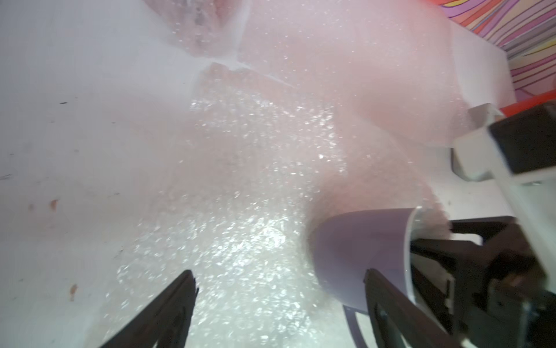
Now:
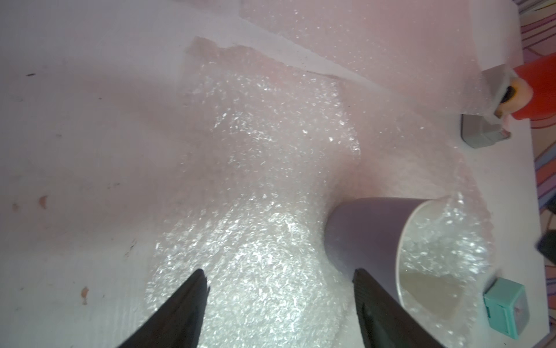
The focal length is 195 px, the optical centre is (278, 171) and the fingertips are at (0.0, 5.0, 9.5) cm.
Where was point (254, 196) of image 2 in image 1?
[241, 202]
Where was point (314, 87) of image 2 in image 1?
[310, 107]
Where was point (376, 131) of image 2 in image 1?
[364, 155]
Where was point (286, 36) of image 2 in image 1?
[276, 76]
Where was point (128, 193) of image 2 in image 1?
[125, 198]
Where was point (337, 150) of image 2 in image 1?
[325, 168]
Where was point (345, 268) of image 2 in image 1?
[325, 276]
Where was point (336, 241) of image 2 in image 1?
[318, 252]
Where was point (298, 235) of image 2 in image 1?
[283, 243]
